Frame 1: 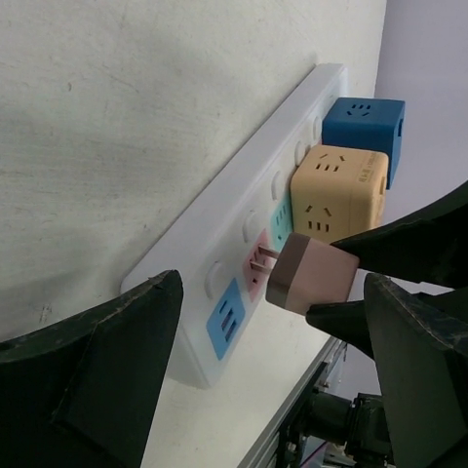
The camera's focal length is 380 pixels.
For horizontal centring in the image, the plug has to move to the left.
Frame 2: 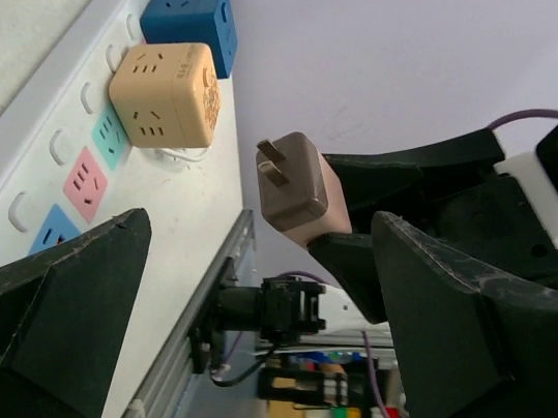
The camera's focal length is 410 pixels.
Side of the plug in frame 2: left.
